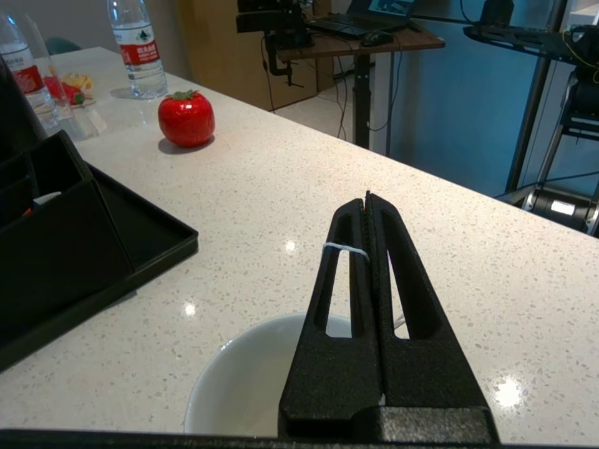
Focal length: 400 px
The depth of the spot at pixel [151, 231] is 421 mm.
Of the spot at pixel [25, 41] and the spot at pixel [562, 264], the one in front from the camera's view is the spot at pixel [562, 264].
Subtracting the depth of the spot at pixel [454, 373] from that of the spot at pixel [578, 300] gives 223 mm.
